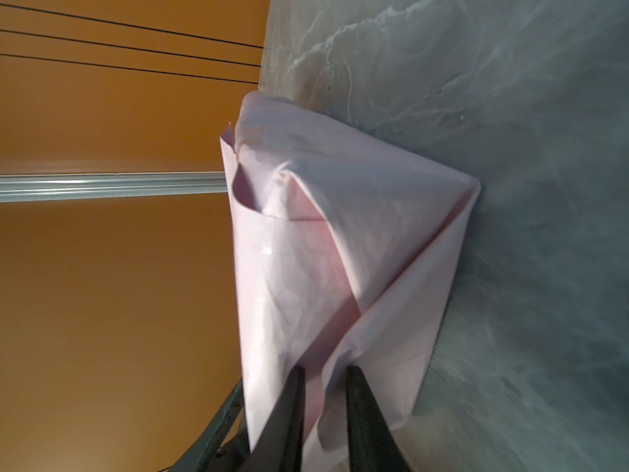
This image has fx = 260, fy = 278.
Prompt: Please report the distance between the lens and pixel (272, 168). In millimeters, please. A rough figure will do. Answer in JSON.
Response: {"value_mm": 87}

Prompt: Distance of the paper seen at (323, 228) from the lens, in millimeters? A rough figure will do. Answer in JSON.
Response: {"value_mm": 84}

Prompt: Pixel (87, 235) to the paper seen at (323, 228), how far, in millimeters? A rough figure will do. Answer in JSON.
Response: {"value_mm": 786}

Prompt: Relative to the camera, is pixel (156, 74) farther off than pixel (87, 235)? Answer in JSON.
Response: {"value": false}

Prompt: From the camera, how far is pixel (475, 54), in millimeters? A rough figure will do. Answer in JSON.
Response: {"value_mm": 94}

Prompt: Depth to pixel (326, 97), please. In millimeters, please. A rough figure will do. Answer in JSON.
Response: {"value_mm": 218}

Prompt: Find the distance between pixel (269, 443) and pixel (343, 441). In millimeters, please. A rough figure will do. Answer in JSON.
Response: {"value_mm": 55}

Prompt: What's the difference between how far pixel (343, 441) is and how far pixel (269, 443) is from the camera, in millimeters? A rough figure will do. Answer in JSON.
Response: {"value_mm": 41}

